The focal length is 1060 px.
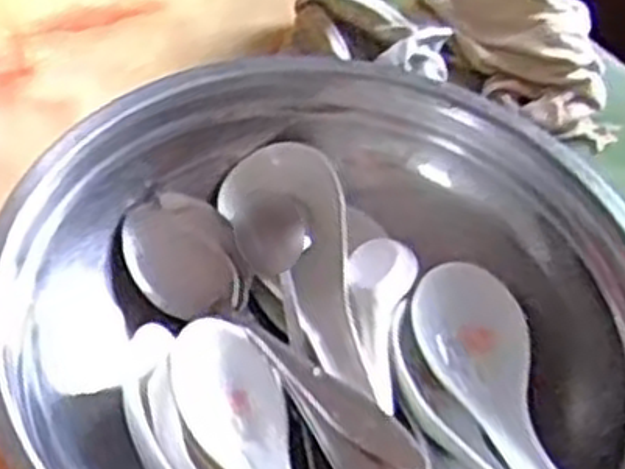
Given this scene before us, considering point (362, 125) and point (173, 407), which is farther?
point (362, 125)

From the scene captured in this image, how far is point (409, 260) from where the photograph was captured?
0.465 meters

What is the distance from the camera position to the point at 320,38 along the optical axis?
0.576m

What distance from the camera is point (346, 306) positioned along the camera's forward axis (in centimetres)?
44.6

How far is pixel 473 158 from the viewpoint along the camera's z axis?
1.556 feet

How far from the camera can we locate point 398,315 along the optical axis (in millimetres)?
450

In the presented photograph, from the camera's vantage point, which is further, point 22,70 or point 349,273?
point 22,70

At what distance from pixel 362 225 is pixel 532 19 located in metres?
0.155

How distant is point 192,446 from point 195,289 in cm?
8.0

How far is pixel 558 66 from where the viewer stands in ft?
1.831

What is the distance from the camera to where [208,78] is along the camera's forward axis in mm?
473

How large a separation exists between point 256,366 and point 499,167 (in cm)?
13.8

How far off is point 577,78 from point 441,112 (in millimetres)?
111

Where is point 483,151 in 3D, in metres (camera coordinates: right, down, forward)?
(0.074, -0.036, 0.474)

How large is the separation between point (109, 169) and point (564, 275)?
0.645 ft

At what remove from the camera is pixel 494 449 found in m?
0.408

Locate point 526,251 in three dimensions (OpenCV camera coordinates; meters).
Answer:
(0.089, 0.007, 0.460)

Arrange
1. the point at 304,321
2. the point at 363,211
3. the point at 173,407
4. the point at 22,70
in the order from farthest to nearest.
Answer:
the point at 22,70 > the point at 363,211 > the point at 304,321 > the point at 173,407

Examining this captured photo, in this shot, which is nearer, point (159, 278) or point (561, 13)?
point (159, 278)

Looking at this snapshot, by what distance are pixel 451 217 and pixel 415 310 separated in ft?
0.156

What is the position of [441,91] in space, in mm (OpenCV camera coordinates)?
(57, -64, 482)

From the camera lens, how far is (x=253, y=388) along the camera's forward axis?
432 mm

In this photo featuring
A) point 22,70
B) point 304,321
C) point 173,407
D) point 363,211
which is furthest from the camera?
point 22,70
